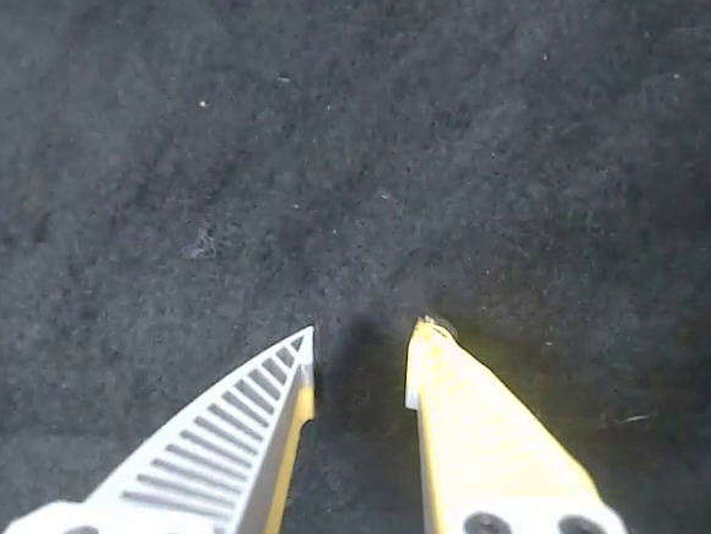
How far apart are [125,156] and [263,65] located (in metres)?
0.040

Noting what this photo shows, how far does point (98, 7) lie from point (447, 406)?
0.408ft

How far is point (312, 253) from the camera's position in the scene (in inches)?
5.25

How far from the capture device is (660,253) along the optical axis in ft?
0.416

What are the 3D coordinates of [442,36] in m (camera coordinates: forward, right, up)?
(0.130, 0.020, 0.054)

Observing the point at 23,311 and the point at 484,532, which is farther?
the point at 23,311

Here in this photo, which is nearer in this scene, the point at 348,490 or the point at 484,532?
the point at 484,532

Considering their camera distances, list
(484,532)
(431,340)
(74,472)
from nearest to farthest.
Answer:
(484,532), (431,340), (74,472)

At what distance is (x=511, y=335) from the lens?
130mm

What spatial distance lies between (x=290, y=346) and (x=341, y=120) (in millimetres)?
55

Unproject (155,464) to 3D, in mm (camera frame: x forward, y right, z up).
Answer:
(85, -30, -30)

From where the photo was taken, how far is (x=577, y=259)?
0.128 m

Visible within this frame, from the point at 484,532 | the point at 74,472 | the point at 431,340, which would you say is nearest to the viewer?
the point at 484,532

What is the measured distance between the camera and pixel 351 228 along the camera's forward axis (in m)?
0.132

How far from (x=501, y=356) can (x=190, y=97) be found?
0.096m

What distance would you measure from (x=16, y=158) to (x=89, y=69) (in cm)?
2.9

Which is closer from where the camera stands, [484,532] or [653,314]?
[484,532]

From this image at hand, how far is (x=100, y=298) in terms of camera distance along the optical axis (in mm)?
139

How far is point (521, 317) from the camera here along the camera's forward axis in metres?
0.130

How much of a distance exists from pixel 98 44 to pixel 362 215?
0.078m

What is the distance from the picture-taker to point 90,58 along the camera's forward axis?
0.449 ft

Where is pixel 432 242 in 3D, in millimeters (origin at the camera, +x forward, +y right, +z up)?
(131, 18, 6)

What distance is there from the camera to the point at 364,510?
0.134 m
